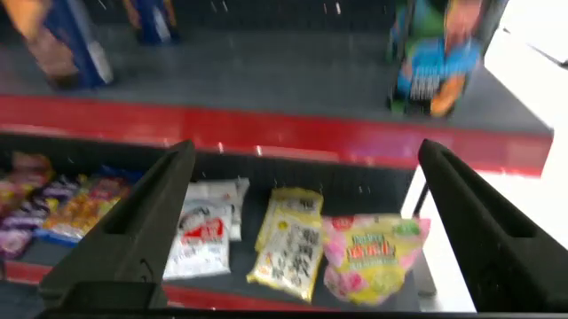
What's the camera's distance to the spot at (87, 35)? 11.5 in.
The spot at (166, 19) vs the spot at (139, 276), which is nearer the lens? The spot at (139, 276).
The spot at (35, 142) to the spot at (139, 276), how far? 38.3 in.
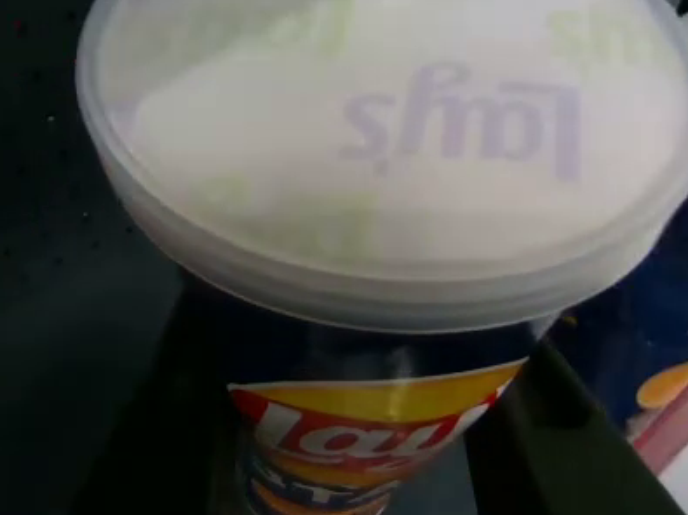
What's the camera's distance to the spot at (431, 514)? 10.4 in.
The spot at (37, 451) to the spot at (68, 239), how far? 5.5 in.
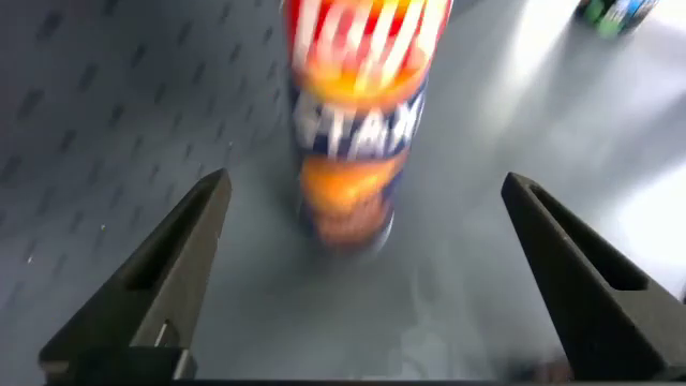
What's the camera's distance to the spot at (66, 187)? 7.8 in.
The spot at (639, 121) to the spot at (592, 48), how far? 4.2 in.
